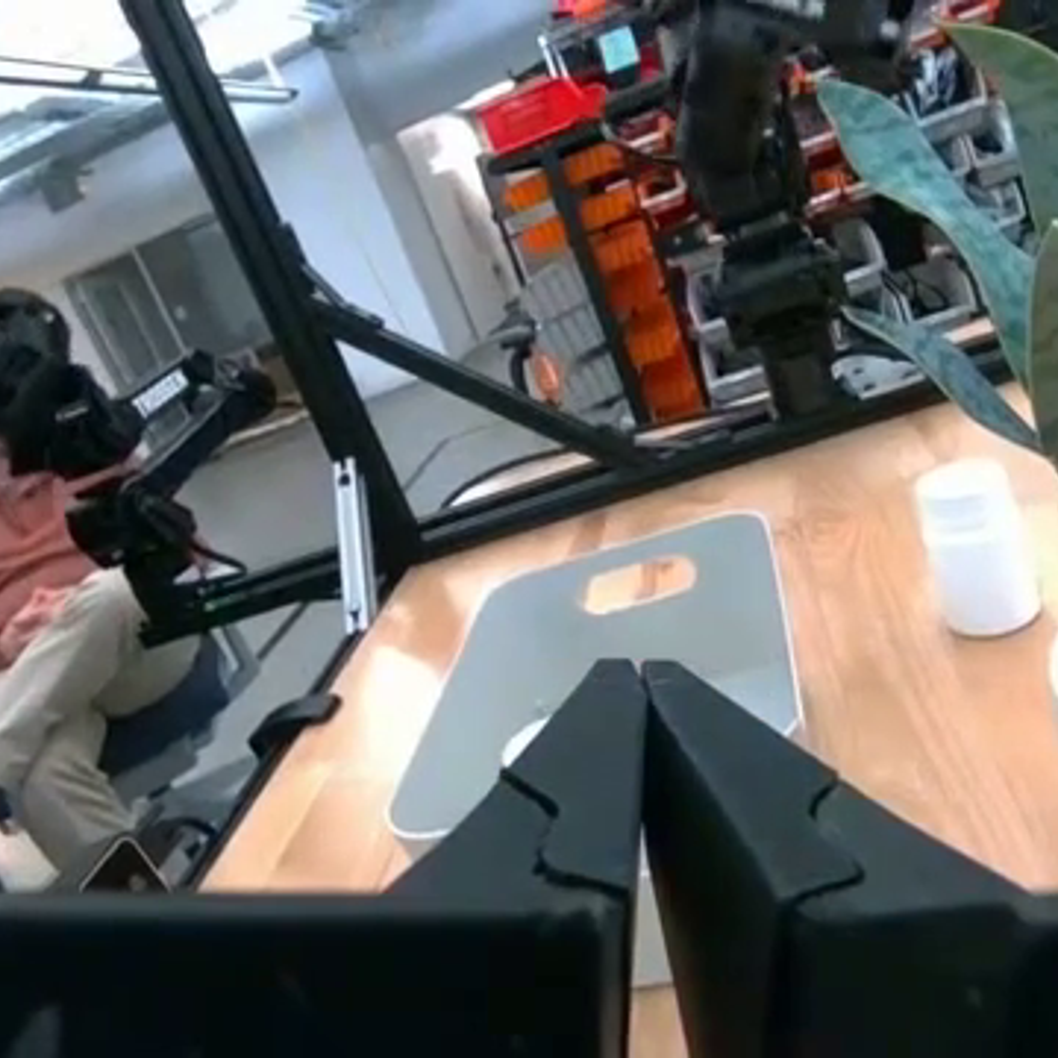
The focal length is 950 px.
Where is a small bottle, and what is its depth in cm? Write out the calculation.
Position in the image: (983, 571)
Endpoints: (955, 466), (997, 634)
Apparent span = sqrt((997 - 955)**2 + (634 - 466)**2) = 173 px
True span ~ 7.6 cm
Distance = focal length * true span / apparent span = 950 * 7.6 / 173 = 41.7 cm
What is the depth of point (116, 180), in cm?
457.2
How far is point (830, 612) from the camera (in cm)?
49.6
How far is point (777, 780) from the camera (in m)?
0.073
